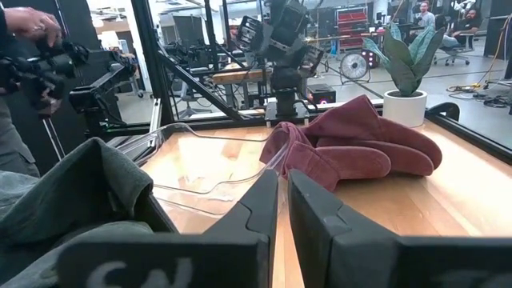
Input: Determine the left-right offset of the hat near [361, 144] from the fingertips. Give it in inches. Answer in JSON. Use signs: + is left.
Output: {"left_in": -5.7}
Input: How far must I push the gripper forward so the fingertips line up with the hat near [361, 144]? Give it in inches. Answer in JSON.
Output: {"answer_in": 10.4}
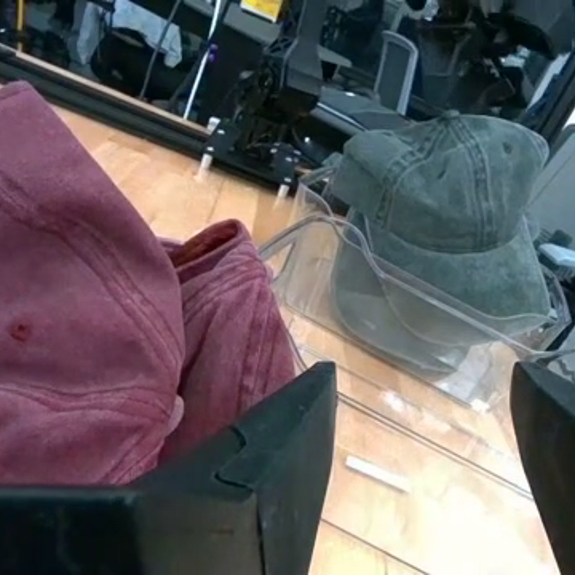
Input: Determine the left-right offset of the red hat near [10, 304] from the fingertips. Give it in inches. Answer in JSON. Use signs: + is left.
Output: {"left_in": 5.6}
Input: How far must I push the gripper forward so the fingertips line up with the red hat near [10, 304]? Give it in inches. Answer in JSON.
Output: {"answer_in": 3.2}
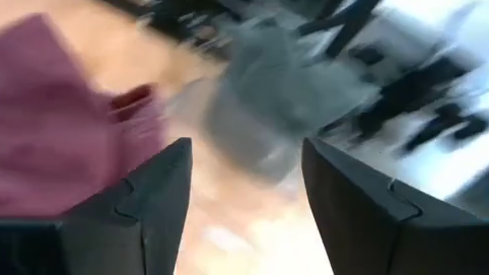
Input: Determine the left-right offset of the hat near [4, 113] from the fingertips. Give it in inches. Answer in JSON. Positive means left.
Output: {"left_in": 6.1}
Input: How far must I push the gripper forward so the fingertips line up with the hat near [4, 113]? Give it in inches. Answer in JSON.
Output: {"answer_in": 4.1}
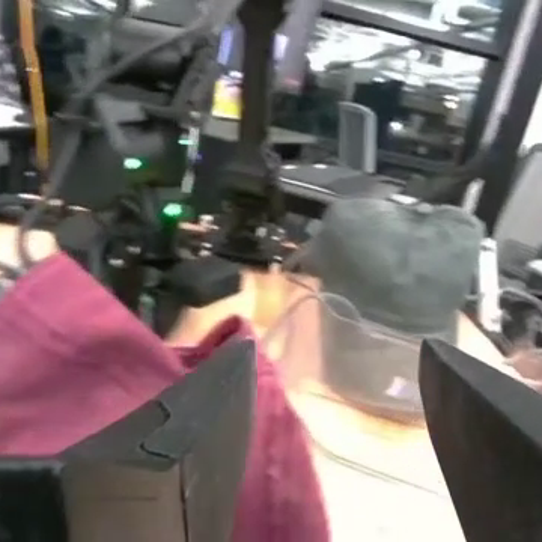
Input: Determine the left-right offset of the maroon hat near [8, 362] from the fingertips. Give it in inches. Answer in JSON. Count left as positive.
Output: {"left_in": 5.6}
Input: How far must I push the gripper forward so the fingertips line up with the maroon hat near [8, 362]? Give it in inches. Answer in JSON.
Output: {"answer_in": 3.8}
